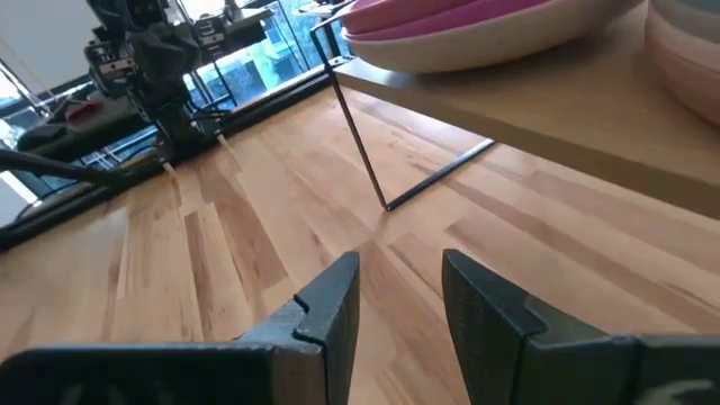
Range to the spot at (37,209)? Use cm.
66.6 cm
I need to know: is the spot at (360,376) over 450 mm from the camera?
nope
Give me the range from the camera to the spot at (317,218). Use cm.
40.5 cm
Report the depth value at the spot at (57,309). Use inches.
16.7 in
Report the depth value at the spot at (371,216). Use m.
0.377 m
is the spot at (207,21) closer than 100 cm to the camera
yep
